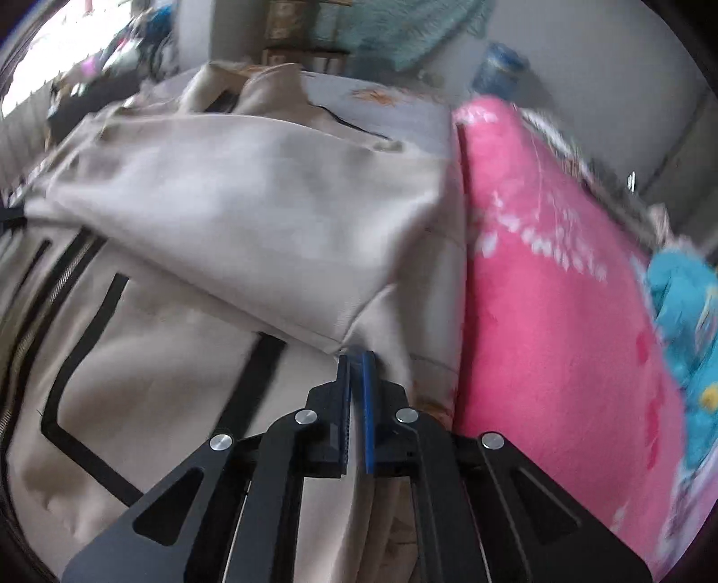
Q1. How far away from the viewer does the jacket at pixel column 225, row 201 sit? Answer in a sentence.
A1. From where the picture was taken, the jacket at pixel column 225, row 201 is about 16.0 cm away.

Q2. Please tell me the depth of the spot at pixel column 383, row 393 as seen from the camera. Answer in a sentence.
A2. The spot at pixel column 383, row 393 lies at roughly 9.2 cm from the camera.

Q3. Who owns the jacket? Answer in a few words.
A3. Can't tell from the photo

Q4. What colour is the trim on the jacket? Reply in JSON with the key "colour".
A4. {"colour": "black"}

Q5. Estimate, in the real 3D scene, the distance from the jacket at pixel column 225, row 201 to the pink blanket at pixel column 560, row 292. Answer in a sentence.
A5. The distance from the jacket at pixel column 225, row 201 to the pink blanket at pixel column 560, row 292 is 25.3 cm.

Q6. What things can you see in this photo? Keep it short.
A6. Jacket, pink fabric item, blue item, chair, gripper

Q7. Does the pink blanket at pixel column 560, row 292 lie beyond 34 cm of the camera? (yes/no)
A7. no

